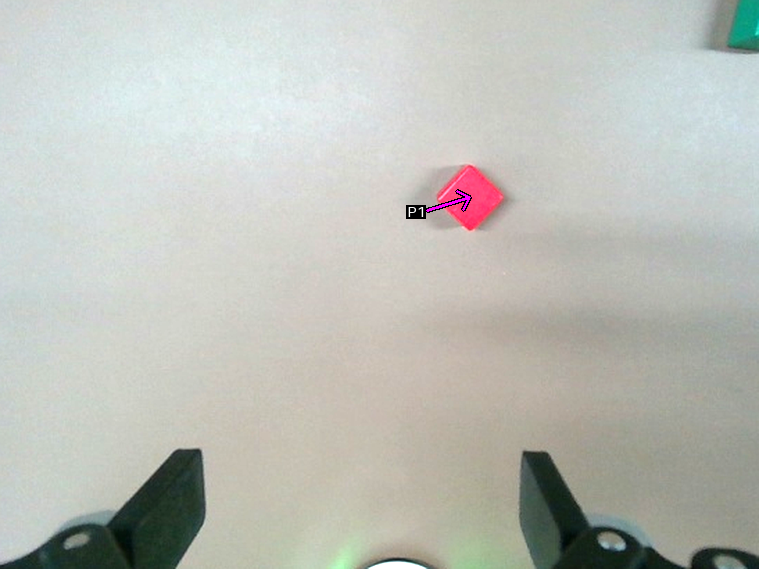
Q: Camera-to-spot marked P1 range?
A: 55.3 cm, roughly.
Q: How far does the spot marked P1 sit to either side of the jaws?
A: Just about 8.4 cm right.
